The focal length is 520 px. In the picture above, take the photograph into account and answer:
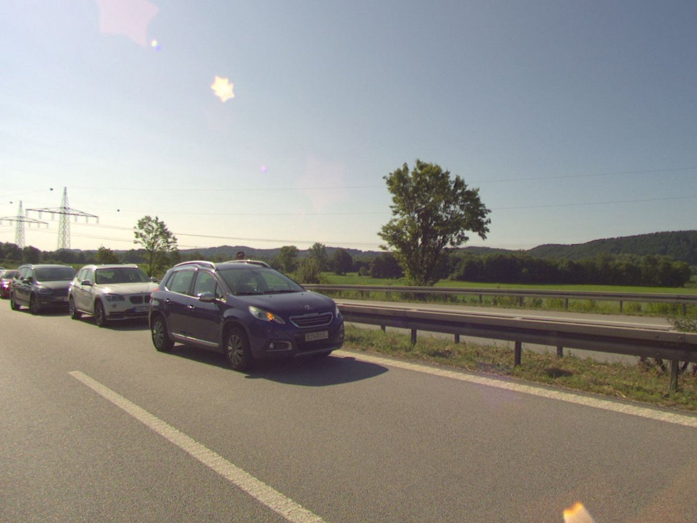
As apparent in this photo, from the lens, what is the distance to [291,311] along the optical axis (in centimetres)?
717

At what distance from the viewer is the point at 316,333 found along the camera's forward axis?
7.26 meters

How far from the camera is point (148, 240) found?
70.2 meters

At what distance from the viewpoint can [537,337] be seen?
6.71 metres

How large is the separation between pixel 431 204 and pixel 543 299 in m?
8.94

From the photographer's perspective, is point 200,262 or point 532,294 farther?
point 532,294

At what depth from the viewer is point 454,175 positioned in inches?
1260

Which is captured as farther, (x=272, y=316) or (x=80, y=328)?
(x=80, y=328)

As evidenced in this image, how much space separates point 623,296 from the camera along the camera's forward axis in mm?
18685

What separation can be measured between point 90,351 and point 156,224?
6580cm

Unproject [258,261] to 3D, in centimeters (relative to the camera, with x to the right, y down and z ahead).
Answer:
(-157, 1, 904)

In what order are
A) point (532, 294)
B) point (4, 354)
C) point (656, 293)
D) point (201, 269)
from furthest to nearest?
point (532, 294)
point (656, 293)
point (4, 354)
point (201, 269)

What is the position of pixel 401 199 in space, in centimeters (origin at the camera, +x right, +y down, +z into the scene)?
(328, -373, 3197)

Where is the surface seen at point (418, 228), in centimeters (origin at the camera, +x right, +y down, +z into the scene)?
(417, -194, 3113)

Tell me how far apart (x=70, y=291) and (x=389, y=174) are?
2233 centimetres

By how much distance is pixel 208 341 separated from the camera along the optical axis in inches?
303

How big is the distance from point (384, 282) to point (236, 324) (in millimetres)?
27196

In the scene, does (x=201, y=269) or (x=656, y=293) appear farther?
(x=656, y=293)

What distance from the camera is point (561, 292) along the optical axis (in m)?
20.3

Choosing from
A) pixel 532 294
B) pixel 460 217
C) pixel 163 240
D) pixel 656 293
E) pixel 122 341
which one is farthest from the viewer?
pixel 163 240

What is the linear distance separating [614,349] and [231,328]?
4926mm

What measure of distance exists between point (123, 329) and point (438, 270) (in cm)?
2249

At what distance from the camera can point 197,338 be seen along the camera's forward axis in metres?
8.06
